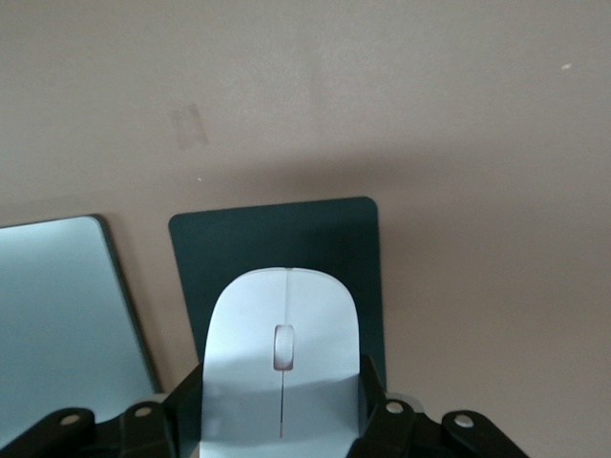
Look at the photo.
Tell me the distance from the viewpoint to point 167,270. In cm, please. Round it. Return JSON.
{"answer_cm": 30}
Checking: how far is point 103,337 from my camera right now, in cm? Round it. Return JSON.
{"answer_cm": 31}
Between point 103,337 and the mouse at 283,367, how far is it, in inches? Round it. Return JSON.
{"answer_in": 10}
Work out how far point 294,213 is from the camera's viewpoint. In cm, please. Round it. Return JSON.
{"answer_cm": 28}
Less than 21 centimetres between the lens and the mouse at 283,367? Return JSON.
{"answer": true}
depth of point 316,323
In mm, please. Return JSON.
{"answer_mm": 138}
